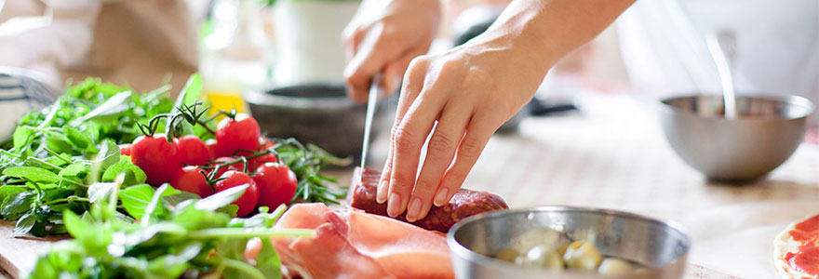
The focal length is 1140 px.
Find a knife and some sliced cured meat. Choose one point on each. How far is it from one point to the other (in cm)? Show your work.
Knife: pixel (369, 115), depth ≈ 114.9 cm
Sliced cured meat: pixel (435, 215), depth ≈ 92.6 cm
Difference in the image plane ≈ 10.5 cm
Depth difference = 114.9 - 92.6 = 22.3 cm
Total distance = √(difference in the image plane² + depth difference²) = √(10.5² + 22.3²) = 24.6 cm
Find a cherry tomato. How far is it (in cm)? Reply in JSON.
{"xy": [155, 158], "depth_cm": 94.0}
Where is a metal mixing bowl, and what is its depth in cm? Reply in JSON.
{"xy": [734, 136], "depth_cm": 118.2}
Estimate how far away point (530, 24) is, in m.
0.996
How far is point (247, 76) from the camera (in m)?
1.567
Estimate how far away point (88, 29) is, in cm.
137.3
